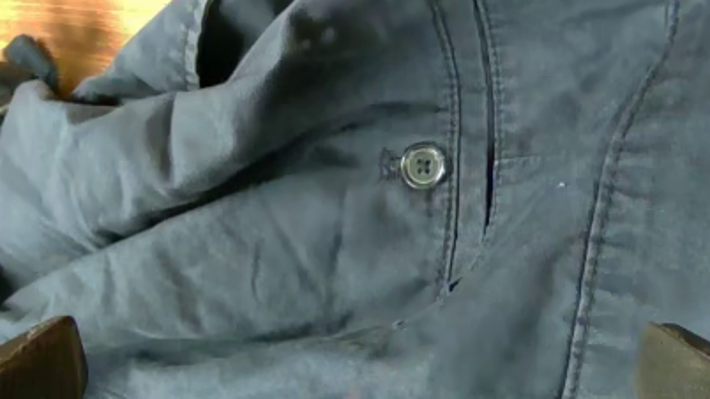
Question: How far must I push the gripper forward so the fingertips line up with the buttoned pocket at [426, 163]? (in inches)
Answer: 4.3 in

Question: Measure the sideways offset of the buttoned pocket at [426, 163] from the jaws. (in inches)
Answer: right: 0.7 in

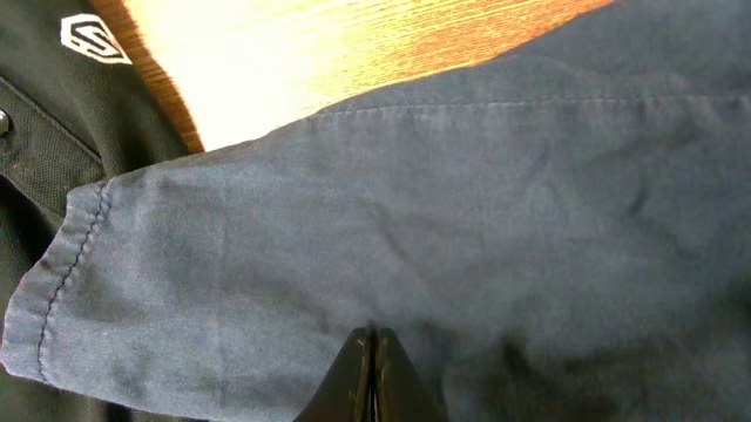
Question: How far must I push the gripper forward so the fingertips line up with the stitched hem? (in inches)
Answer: 0.7 in

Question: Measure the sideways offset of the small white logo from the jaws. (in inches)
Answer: left: 4.0 in

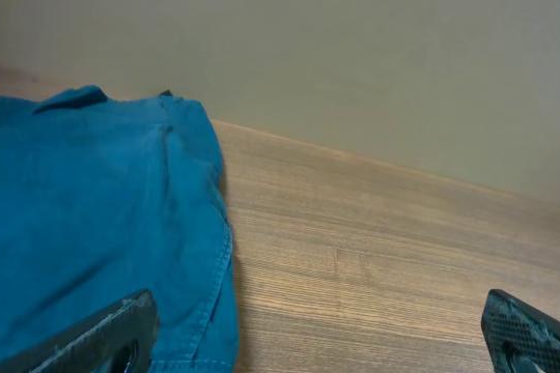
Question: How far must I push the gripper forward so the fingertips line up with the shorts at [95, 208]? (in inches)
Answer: 6.5 in

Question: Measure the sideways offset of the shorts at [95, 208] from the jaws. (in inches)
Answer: left: 7.2 in

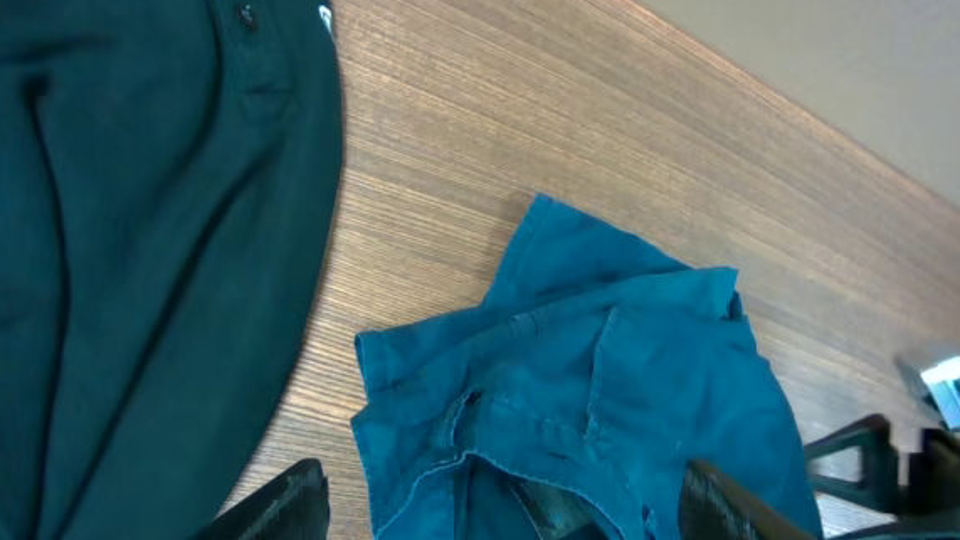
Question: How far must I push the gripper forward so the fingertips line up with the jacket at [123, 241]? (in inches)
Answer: 5.4 in

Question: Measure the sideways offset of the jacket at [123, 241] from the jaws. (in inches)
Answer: left: 6.2 in

